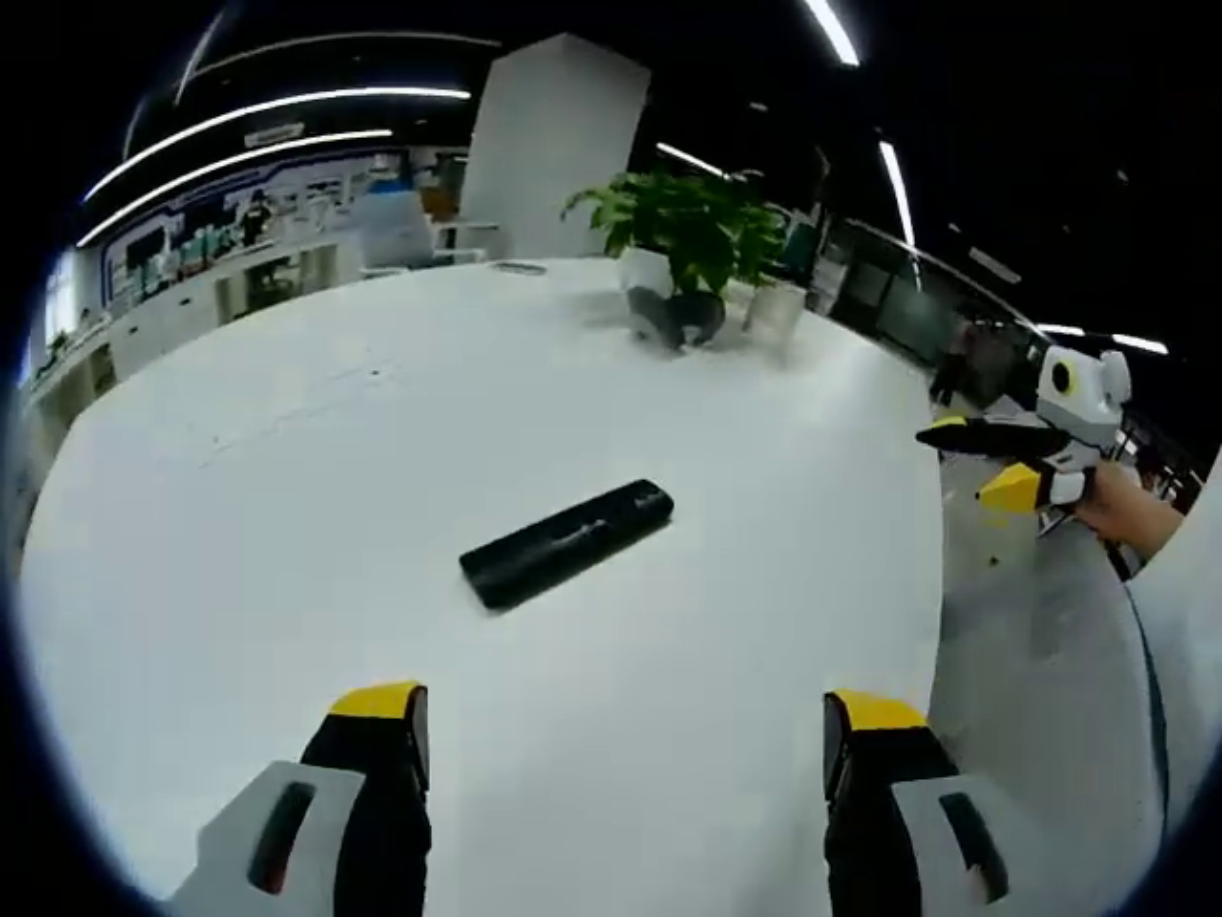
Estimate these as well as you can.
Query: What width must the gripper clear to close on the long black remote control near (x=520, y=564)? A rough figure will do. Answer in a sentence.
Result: The long black remote control near (x=520, y=564) is approximately 4 centimetres in width.
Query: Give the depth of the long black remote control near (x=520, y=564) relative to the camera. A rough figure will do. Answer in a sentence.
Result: Relative to the camera, the long black remote control near (x=520, y=564) sits at a depth of 22 centimetres.
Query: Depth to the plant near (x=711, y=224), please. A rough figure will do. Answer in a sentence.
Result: The plant near (x=711, y=224) has a depth from the camera of 52 centimetres.
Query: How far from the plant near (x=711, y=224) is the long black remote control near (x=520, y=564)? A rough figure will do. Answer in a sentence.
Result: A string stretched from the long black remote control near (x=520, y=564) to the plant near (x=711, y=224) would measure 57 centimetres.
